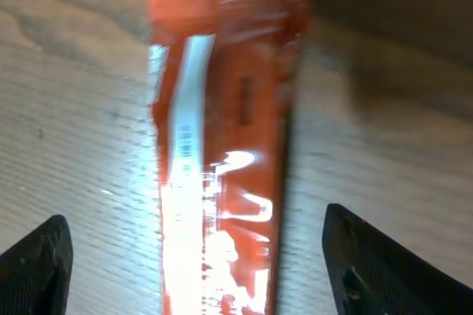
<question>Side of the orange packet at [229, 23] with respect to the end effector: left or right?</question>
<answer>Right.</answer>
<question>I'd like to know the vertical offset, gripper frame, from my fingers' line to the orange packet at [229, 23]. In centimeters, please.</question>
<answer>4.8cm up.</answer>
<question>Moving forward 7.2cm along where it's aimed, does the hand stay short of the orange packet at [229, 23]? Write 1 for yes and 0 for no.</question>
<answer>0</answer>
